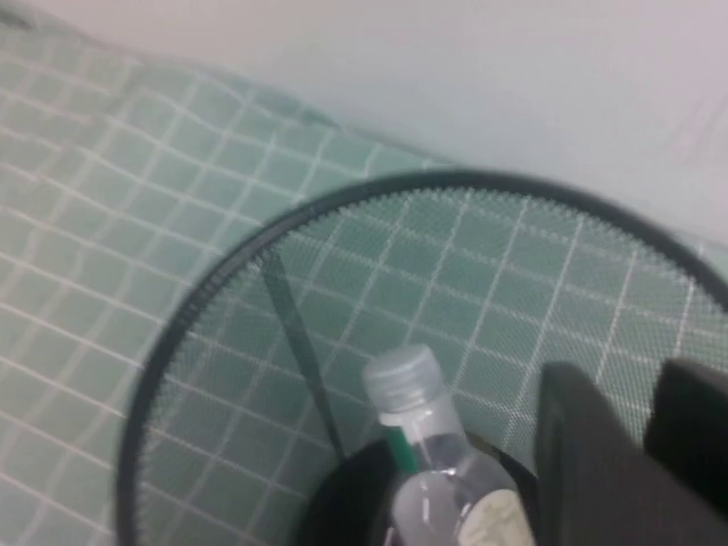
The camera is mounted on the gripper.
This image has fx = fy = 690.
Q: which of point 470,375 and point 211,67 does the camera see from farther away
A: The more distant is point 211,67.
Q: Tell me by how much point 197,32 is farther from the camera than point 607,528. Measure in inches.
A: It's 22.1 in deeper.
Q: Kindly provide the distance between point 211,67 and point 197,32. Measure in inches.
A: Roughly 1.9 in in a straight line.
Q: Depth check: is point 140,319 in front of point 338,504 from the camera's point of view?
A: no
